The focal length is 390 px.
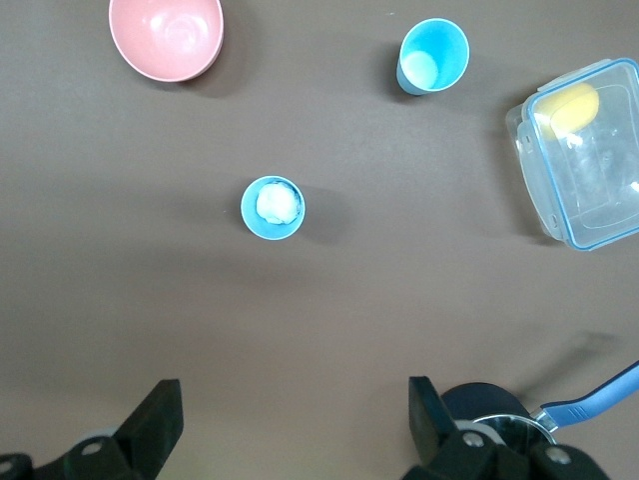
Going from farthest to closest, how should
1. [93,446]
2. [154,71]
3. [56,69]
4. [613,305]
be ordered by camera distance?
[613,305] → [56,69] → [154,71] → [93,446]

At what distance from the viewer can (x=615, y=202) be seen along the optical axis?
465mm

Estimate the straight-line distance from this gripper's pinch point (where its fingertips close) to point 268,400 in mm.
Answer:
484

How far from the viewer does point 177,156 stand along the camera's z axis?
21.04 inches

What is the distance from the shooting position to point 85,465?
0.096 m

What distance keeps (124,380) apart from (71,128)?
38.3 cm

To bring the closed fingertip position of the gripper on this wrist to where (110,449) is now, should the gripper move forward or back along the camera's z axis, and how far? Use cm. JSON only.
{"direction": "back", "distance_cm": 6.1}

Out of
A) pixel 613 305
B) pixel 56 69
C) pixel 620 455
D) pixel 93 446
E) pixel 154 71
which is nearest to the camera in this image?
pixel 93 446

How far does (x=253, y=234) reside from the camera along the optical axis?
21.82 inches

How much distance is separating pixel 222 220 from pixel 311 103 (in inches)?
8.01

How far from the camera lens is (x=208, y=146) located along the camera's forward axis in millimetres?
531

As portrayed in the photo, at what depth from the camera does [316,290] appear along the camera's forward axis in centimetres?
56.8

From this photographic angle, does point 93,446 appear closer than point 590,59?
Yes

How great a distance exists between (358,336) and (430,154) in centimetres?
28.2

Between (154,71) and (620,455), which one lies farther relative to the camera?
(620,455)

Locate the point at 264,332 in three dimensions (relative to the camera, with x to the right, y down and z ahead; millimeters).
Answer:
(-87, 137, 582)

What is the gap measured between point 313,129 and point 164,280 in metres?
0.308

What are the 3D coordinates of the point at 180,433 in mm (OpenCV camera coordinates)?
(-55, 74, 149)

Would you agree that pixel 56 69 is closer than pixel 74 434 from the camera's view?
Yes

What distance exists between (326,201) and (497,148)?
9.60 inches

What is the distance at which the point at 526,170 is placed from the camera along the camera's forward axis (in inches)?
19.00

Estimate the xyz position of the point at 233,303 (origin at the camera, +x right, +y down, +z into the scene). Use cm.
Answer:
(-13.2, 9.2, 57.4)

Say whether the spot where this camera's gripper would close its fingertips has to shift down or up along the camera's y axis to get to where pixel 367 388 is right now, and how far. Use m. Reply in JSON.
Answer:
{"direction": "down", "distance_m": 0.167}

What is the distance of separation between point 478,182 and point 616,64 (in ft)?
0.641

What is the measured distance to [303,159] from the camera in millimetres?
533

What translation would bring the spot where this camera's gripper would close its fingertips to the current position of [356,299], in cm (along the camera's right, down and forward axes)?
(6.2, 2.5, 40.5)

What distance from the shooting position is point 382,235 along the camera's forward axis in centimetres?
55.0
